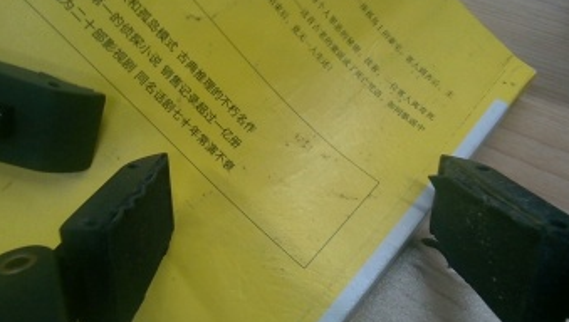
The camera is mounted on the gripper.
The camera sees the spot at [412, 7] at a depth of 0.137 metres.
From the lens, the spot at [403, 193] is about 0.092 metres away.
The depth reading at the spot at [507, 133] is 0.129 metres.
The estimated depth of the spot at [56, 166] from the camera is 0.089 metres.
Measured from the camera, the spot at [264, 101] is 0.115 metres away.
